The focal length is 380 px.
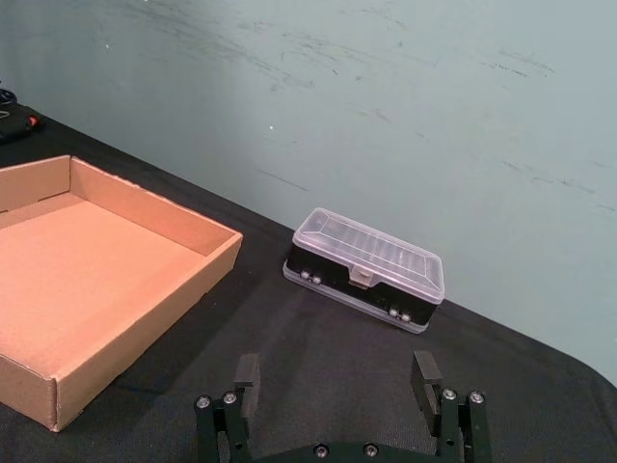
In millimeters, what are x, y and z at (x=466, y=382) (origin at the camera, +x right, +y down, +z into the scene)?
(141, 134, 336)

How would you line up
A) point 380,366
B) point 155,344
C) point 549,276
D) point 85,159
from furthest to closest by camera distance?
1. point 549,276
2. point 85,159
3. point 380,366
4. point 155,344

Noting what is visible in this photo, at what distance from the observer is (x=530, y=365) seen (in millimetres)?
395

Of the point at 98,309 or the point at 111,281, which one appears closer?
the point at 98,309

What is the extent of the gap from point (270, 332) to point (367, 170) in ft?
1.486

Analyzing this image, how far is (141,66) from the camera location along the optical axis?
30.71 inches

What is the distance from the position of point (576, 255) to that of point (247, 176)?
2.013ft

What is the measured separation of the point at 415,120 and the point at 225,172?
397 millimetres

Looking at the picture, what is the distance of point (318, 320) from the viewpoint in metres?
0.345

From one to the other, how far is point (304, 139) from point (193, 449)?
1.934 ft

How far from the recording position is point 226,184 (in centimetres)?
81.1

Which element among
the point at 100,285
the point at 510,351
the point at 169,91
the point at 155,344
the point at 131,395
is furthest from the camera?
the point at 169,91

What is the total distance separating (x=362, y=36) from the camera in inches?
24.43

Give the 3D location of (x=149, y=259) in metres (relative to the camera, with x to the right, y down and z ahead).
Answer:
(-0.142, 0.025, 0.341)

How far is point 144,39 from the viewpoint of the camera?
0.756m

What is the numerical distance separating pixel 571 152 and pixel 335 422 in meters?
0.561

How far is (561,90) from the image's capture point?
0.555 meters

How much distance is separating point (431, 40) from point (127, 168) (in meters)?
0.488

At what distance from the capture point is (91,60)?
0.817 meters

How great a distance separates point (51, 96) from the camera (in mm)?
892

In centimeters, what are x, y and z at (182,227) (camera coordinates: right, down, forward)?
(-12.2, -0.5, 36.9)

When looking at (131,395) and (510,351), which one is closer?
(131,395)

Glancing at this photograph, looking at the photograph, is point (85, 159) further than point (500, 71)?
No
